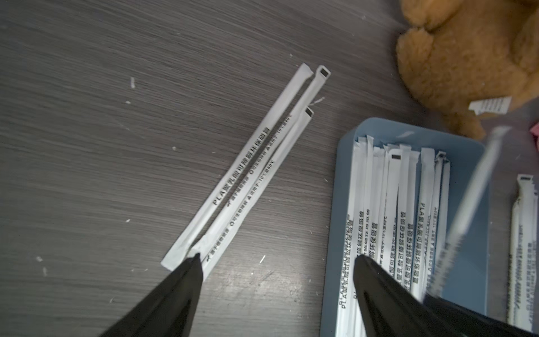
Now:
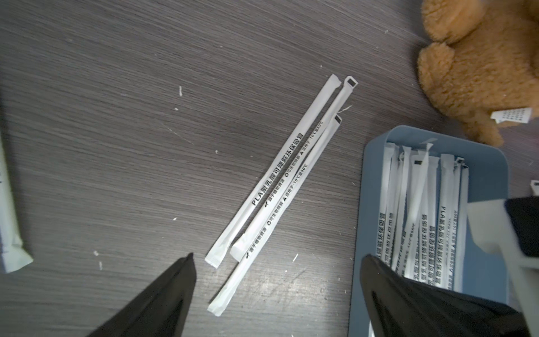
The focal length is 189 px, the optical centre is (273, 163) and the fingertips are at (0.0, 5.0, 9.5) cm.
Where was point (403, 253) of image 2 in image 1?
[378, 253]
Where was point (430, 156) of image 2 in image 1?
[410, 150]
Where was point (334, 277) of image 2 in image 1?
[304, 278]
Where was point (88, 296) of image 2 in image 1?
[30, 305]
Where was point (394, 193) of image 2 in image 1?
[369, 189]
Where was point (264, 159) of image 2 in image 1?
[227, 155]
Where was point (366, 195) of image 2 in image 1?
[338, 192]
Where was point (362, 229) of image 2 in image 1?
[334, 229]
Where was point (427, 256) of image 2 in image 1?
[405, 255]
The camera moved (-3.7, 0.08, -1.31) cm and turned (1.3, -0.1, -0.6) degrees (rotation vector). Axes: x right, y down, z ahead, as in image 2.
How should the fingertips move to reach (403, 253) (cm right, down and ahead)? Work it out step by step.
Match in image 1: (378, 253)
Lens distortion: small
With the camera's turn undone = (378, 253) rotated by (-1.3, 0.1, 0.6) degrees = (379, 260)
Shift in x = 379 - 403 = -24 px
Pixels from centre = 379 - 273 = 106 px
Depth = (focal length × move right - pixels from centre × move ahead) / shift = (189 × (-3.7) - 106 × (-1.31)) / (-24) = (-699.3 - (-138.86)) / (-24) = -560.44 / (-24) = 23.4 cm
Right of the camera ≈ 16.2 cm
Down from the camera ≈ 10.5 cm
From the fingertips = (right, down, depth) - fingertips = (16.2, 10.5, 23.4) - (0.0, 5.0, 9.5) = (16.2, 5.5, 13.9) cm
Would the fingertips close on that exact spot? no
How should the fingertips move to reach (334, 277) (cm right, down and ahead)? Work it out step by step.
Match in image 1: (304, 278)
Lens distortion: small
With the camera's turn undone = (304, 278) rotated by (-1.3, 0.1, 0.6) degrees = (304, 284)
Shift in x = 304 - 334 = -30 px
Pixels from centre = 304 - 273 = 31 px
Depth = (focal length × move right - pixels from centre × move ahead) / shift = (189 × (-3.7) - 31 × (-1.31)) / (-30) = (-699.3 - (-40.61)) / (-30) = -658.69 / (-30) = 22.0 cm
Right of the camera ≈ 7.0 cm
Down from the camera ≈ 12.5 cm
From the fingertips = (right, down, depth) - fingertips = (7.0, 12.5, 22.0) - (0.0, 5.0, 9.5) = (7.0, 7.5, 12.5) cm
Would the fingertips close on that exact spot? no
